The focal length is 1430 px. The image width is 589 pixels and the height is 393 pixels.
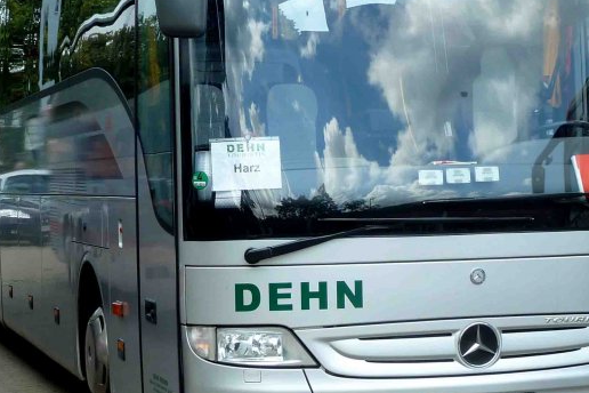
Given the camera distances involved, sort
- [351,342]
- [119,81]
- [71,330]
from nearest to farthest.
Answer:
[351,342] < [119,81] < [71,330]

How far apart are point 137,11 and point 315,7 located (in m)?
1.44

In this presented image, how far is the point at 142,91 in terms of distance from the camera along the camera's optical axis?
24.6ft

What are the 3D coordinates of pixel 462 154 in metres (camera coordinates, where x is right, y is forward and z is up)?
(0.78, 6.66, 0.19)

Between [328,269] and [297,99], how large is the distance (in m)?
0.79

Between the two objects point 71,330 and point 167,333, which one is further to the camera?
point 71,330

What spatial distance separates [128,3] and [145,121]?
909 millimetres

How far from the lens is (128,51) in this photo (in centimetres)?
789

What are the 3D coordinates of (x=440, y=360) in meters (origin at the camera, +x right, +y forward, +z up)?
(0.67, 6.66, -0.76)

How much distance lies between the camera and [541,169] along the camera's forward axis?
22.3 ft

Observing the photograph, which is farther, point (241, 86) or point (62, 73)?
point (62, 73)

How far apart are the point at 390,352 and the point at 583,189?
123 centimetres

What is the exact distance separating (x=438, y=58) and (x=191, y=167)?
1.28 meters

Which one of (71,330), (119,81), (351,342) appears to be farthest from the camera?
(71,330)

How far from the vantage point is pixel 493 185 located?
671cm

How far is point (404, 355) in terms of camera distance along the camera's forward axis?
660cm

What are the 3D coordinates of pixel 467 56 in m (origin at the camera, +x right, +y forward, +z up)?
(0.82, 6.76, 0.66)

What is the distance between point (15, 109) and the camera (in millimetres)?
12351

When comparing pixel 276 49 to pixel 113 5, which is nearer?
pixel 276 49

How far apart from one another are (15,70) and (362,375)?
22.3 feet

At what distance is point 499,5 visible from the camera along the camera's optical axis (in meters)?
6.85

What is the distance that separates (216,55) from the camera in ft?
21.6

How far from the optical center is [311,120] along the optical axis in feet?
21.5
